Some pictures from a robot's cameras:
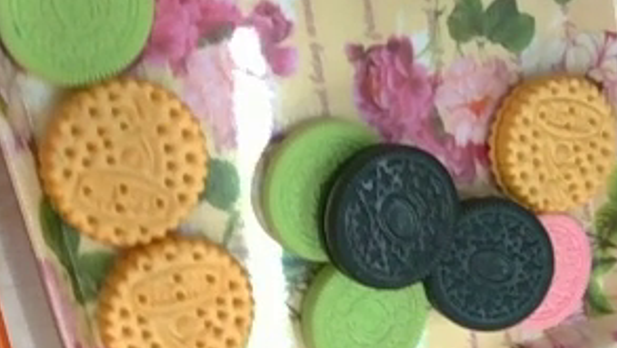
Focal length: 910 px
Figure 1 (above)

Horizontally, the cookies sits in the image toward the left.
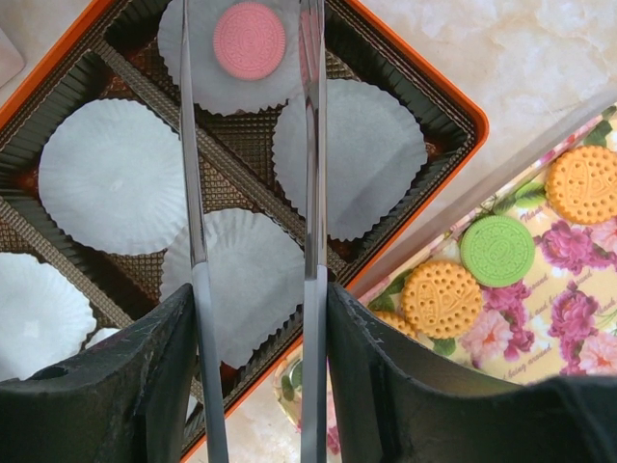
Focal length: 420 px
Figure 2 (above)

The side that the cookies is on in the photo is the right.
